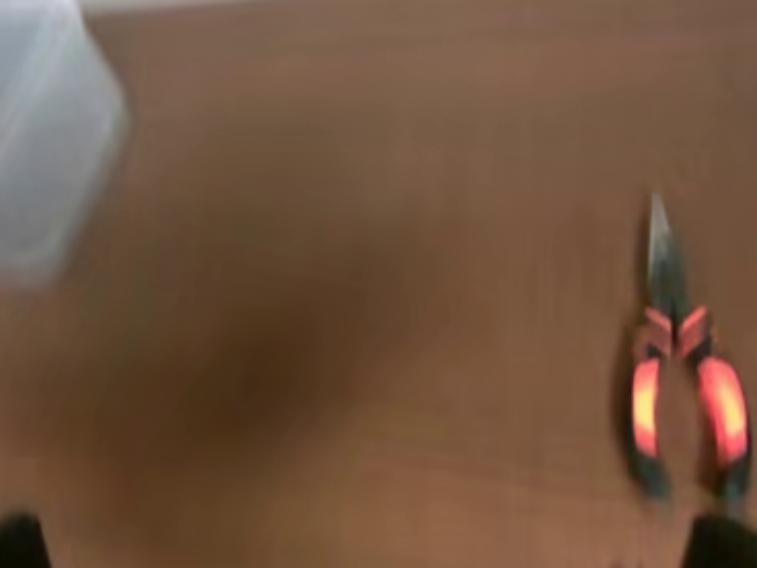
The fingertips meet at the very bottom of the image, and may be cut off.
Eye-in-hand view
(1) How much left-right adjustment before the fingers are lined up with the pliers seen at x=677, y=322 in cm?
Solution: 16 centimetres to the right.
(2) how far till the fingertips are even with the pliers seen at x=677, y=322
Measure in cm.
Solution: 23 centimetres.
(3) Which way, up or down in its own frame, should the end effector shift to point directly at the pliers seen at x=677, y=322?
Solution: Down.
